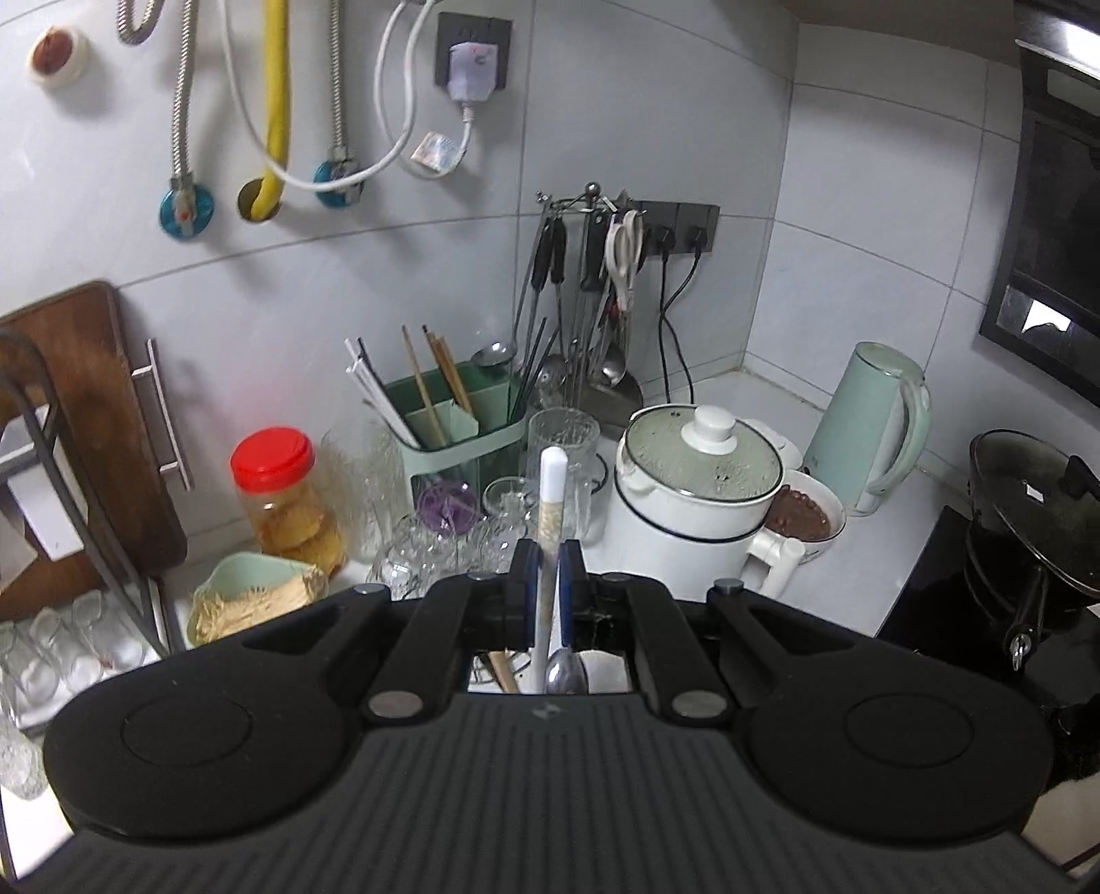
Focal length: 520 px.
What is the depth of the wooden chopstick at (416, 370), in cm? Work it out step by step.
Physical size ~ 13.8 cm
Edges: (401, 329), (444, 446)
Size in pixels = sqrt((444 - 401)**2 + (446 - 329)**2) = 125 px
Distance from the camera = focal length * physical size / size in pixels = 520 * 13.8 / 125 = 57.4 cm
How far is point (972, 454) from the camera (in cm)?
51.6
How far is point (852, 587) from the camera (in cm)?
57.5
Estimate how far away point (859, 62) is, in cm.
63.7
